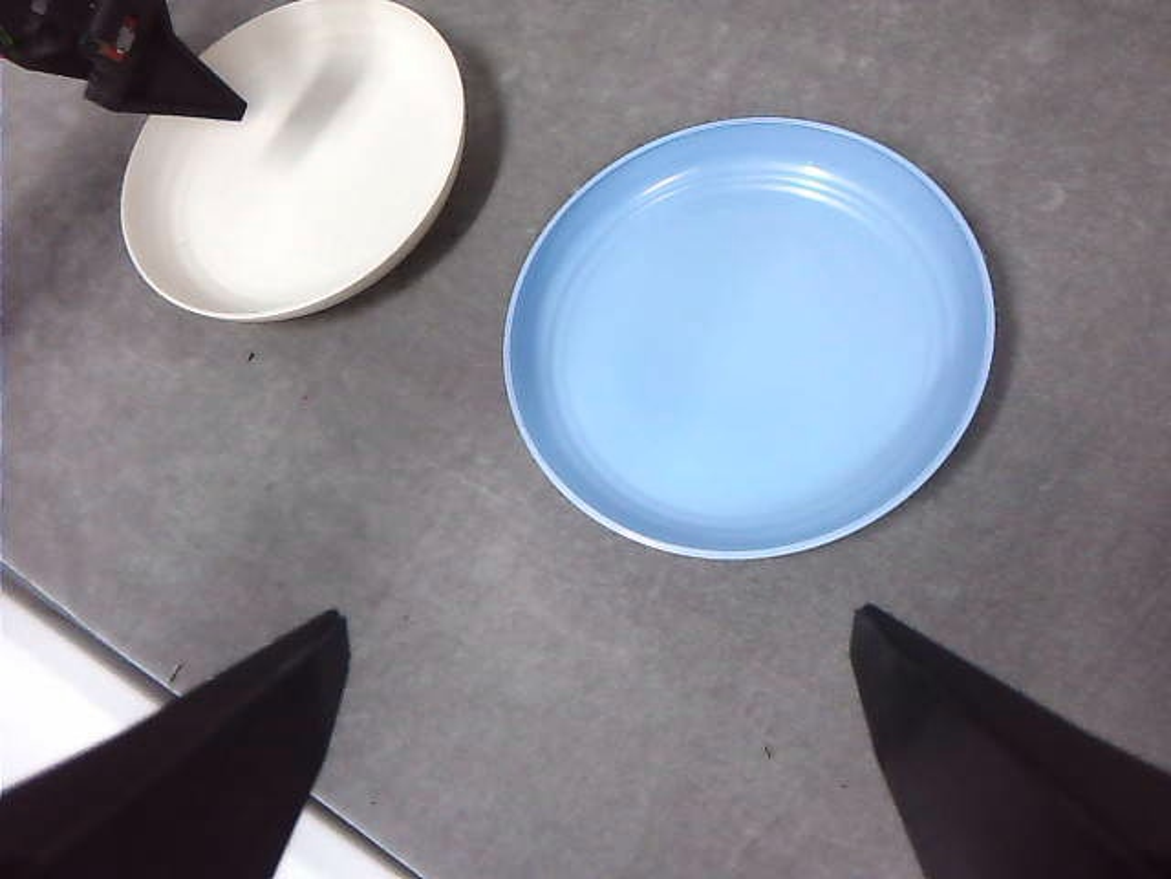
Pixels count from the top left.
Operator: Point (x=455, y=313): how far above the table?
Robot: 0.0 cm.
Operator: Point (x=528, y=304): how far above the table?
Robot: 2.1 cm.
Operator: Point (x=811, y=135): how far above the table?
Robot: 2.0 cm.
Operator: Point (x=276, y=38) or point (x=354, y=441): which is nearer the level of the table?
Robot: Point (x=354, y=441).
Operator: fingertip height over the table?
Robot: 21.4 cm.
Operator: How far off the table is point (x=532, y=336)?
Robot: 1.7 cm.
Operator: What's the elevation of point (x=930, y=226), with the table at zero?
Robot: 1.8 cm.
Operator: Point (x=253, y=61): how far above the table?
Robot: 2.0 cm.
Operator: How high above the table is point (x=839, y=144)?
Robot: 2.0 cm.
